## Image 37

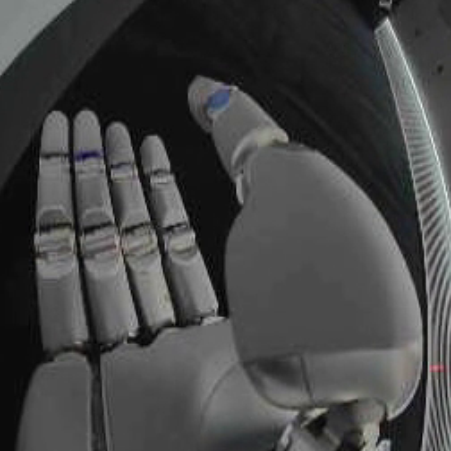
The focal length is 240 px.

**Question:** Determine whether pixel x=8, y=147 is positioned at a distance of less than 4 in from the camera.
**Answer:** No

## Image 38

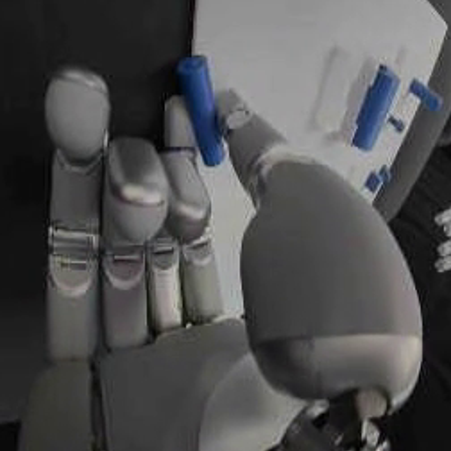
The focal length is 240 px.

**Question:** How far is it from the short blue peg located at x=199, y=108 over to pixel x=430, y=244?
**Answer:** 64.4 in

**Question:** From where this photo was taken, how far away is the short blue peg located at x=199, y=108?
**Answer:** 4.6 in

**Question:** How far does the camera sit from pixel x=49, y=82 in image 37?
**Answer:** 7.3 in

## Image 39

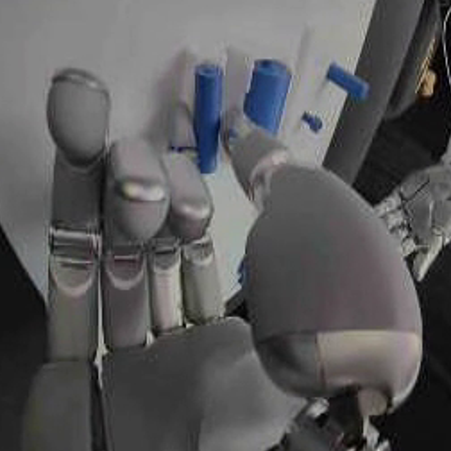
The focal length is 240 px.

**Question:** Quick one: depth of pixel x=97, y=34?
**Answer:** 3.1 in

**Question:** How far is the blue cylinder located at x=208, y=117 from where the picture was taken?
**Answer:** 4.9 in

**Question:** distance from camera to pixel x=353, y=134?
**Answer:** 16.9 in

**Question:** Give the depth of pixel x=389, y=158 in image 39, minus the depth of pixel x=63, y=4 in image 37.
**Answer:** 63.0 in

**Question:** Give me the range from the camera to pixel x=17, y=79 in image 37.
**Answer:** 5.3 in

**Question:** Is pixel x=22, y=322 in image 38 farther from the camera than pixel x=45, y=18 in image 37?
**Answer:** Yes

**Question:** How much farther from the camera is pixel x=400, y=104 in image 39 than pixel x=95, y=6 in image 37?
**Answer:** 33.4 in

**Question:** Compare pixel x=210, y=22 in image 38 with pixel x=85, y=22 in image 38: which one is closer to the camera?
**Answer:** Pixel x=85, y=22 in image 38

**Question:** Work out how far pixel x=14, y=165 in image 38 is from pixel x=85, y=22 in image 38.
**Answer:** 2.8 in

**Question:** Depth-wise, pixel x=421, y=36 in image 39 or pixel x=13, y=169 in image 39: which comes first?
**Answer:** Pixel x=13, y=169 in image 39

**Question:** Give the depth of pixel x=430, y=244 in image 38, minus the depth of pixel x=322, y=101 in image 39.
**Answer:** 35.6 in

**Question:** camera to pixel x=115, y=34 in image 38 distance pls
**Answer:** 3.4 in

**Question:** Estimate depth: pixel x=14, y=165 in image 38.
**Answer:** 3.8 in

